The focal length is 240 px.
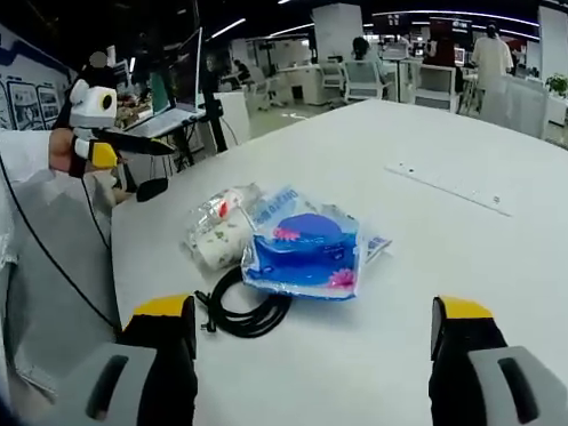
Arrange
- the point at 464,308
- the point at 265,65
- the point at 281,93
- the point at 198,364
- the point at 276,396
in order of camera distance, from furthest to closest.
1. the point at 265,65
2. the point at 281,93
3. the point at 198,364
4. the point at 276,396
5. the point at 464,308

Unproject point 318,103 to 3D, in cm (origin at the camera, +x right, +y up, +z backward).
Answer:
(60.4, 200.1, -406.3)

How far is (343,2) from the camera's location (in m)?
4.010

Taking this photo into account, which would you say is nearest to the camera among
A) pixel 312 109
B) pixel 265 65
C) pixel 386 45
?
pixel 386 45

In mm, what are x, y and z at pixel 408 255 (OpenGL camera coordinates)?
(167, -61, -294)

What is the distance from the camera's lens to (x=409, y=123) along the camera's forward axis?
0.697 metres

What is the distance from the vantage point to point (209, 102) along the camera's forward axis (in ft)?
2.397

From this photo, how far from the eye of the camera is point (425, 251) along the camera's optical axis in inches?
11.40

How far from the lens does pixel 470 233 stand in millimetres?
288

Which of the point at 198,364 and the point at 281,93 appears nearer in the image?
the point at 198,364

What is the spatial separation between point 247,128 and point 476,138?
1.954 m

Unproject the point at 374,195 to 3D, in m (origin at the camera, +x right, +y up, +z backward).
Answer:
(0.163, 0.030, -0.415)

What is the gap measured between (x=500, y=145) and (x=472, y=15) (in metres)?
5.437

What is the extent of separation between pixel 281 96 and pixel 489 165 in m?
4.756

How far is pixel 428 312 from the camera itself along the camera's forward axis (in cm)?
22.1

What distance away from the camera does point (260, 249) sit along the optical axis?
295mm

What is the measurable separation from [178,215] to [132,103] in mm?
2519

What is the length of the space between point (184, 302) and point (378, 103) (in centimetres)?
112.7

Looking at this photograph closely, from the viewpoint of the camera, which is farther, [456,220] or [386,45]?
[386,45]

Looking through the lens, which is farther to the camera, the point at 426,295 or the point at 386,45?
the point at 386,45

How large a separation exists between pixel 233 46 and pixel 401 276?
20.256 feet

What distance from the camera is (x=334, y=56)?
15.070 feet

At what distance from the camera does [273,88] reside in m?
4.514
